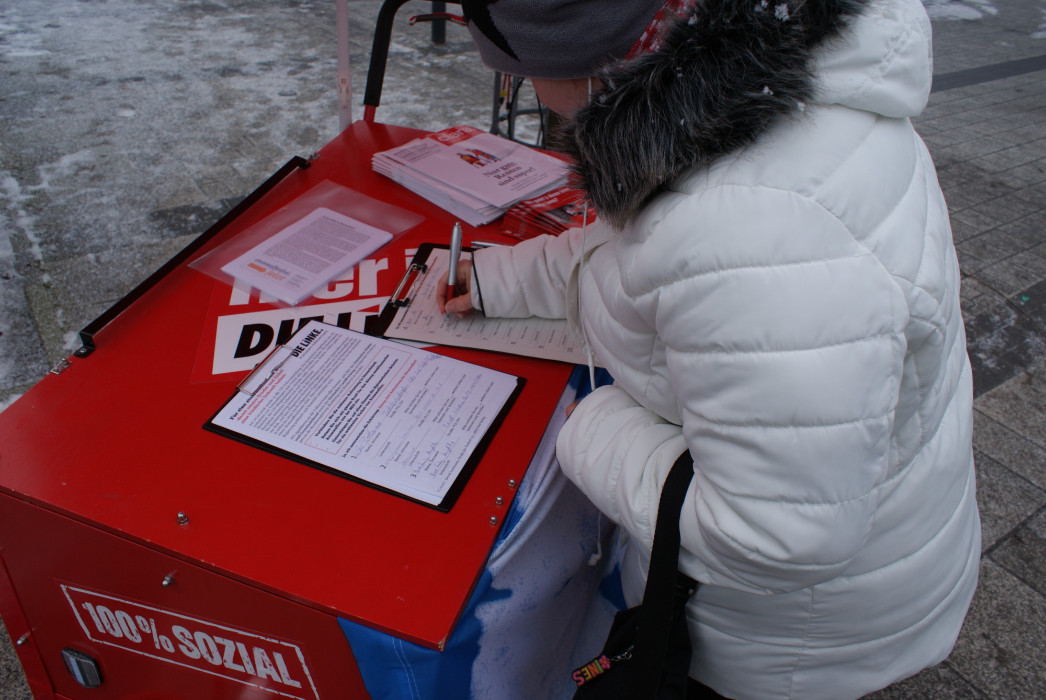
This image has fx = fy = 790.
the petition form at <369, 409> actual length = 294 millimetres
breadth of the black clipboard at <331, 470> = 260 millimetres
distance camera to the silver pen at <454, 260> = 1053 millimetres
